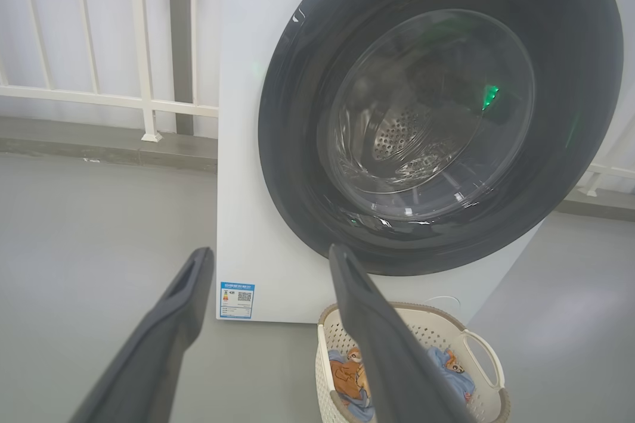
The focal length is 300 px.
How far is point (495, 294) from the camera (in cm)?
82.1
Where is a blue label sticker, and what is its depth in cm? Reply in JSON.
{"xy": [236, 292], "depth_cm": 57.3}
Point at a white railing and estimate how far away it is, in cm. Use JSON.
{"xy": [146, 103], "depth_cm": 113.9}
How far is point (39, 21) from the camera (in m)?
0.97
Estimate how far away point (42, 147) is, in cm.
114.7
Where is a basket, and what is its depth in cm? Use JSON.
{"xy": [437, 329], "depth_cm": 57.1}
